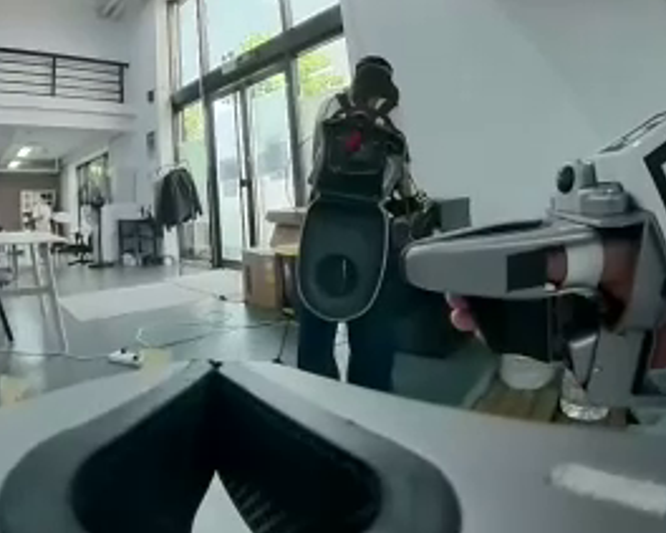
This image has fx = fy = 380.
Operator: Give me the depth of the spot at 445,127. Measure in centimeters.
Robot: 265.9
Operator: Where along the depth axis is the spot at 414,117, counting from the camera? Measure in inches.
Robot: 108.9
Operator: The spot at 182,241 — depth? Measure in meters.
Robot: 5.441
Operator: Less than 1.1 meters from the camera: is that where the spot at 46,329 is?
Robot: no
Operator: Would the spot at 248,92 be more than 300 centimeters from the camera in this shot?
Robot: yes
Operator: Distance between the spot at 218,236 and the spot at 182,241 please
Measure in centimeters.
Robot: 79.7
